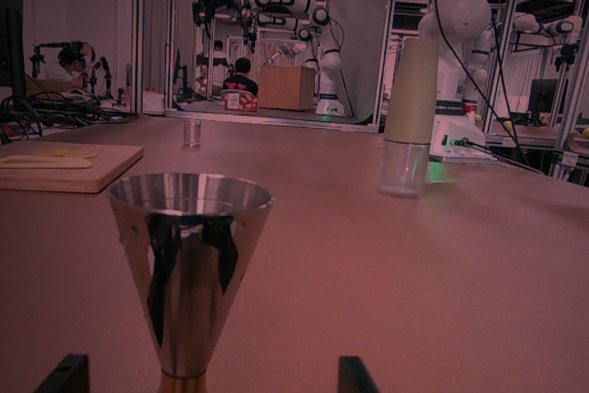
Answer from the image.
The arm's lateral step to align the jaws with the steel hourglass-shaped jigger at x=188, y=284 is 6 mm left.
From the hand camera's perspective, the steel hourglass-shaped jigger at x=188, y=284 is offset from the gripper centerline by 40 mm up.
